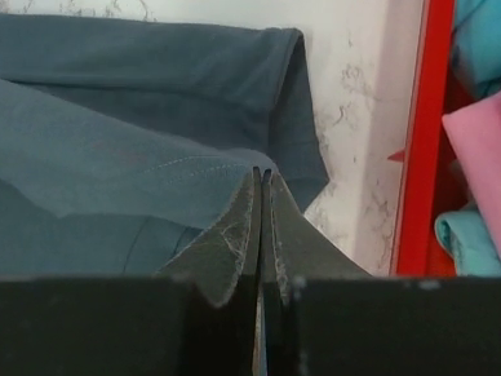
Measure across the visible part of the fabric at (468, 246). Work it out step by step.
Real span ≈ 2.3 cm
Opposite edges: (449, 255), (491, 237)
Apparent span = √((491 − 449)² + (255 − 237)²) = 46 px
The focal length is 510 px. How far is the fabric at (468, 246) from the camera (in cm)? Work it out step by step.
Depth = focal length × real span / apparent span = 510 × 2.3 / 46 = 25.5 cm
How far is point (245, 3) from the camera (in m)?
0.355
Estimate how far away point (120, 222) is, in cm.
29.9
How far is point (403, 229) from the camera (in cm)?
25.2
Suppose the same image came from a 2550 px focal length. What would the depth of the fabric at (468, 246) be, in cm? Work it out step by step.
Depth = focal length × real span / apparent span = 2550 × 2.3 / 46 = 127.5 cm
